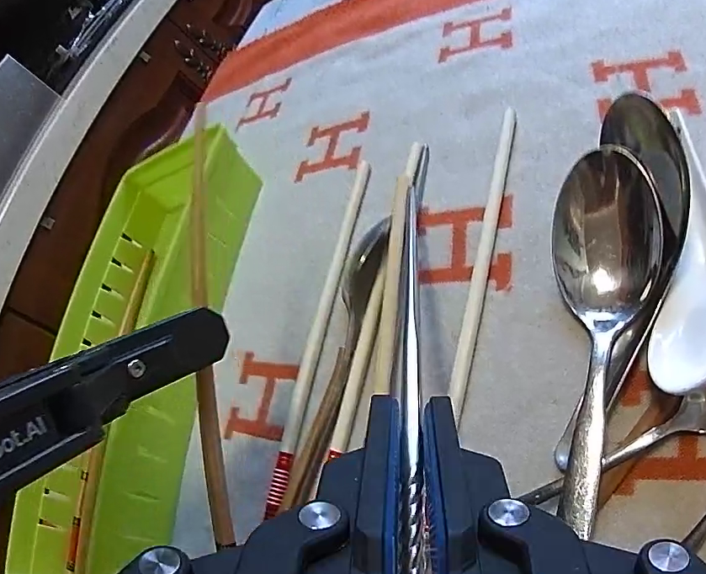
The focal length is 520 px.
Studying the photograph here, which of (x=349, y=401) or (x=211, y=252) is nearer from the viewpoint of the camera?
(x=349, y=401)

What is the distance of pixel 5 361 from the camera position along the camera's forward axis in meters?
0.403

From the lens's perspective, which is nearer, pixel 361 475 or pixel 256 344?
pixel 361 475

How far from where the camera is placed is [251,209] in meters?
0.313

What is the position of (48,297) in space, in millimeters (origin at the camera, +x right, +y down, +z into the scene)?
(-303, 10, 448)

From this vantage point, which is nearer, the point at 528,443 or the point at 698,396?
the point at 698,396

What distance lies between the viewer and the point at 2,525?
1.205ft

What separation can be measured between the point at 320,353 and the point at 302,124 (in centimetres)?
17.0

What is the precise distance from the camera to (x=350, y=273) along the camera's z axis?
23.2 centimetres

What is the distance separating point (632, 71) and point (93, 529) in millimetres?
324

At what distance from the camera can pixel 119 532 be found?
0.204 metres

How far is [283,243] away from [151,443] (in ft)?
0.414

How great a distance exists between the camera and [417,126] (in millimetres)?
262

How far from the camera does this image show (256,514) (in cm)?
20.6

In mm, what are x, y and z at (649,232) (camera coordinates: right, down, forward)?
(95, -18, 147)

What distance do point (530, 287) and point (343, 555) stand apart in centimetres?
13.5

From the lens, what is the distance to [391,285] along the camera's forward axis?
208 mm

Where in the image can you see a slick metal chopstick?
(411, 300)
